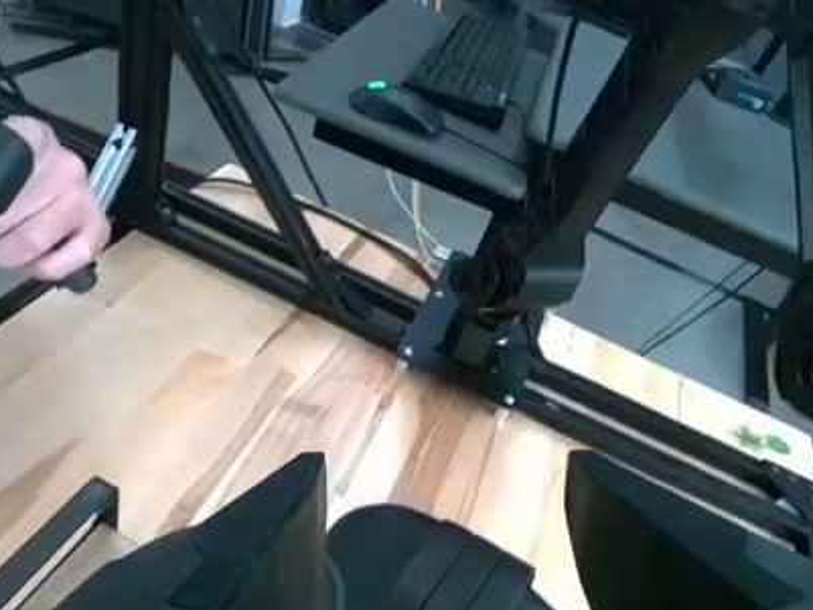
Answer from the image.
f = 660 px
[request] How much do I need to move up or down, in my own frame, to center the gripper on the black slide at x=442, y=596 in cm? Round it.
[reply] Down 22 cm
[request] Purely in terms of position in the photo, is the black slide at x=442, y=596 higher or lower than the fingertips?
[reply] Lower
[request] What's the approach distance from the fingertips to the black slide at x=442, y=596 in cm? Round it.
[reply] 24 cm
